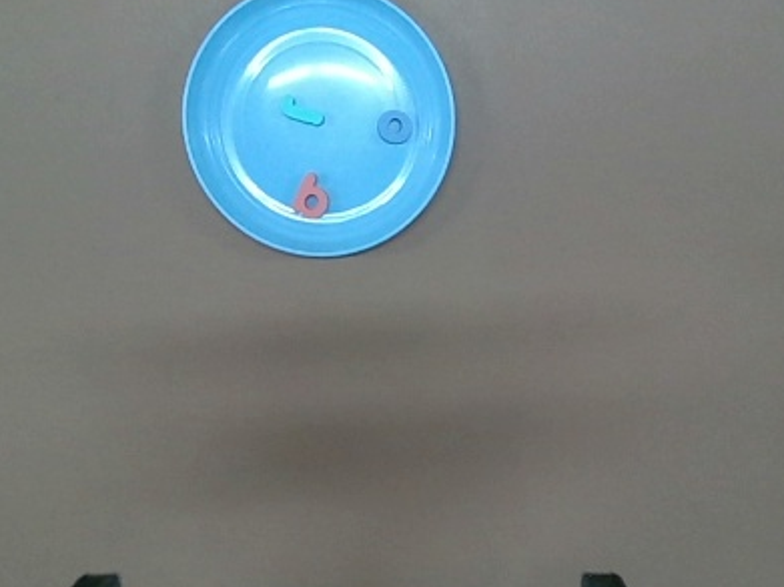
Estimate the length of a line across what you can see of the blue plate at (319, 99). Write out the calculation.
Physical span: about 19.6 cm
Opposite edges: (183, 118), (454, 118)
Apparent span = 454 - 183 = 271 px
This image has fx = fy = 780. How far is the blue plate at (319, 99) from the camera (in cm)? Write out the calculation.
Distance = focal length * physical span / apparent span = 780 * 19.6 / 271 = 56.4 cm
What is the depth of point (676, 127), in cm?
59.9
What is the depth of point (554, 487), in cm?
65.4
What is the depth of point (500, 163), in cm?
59.9
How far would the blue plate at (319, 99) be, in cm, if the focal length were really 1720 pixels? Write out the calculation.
Distance = focal length * physical span / apparent span = 1720 * 19.6 / 271 = 124.4 cm
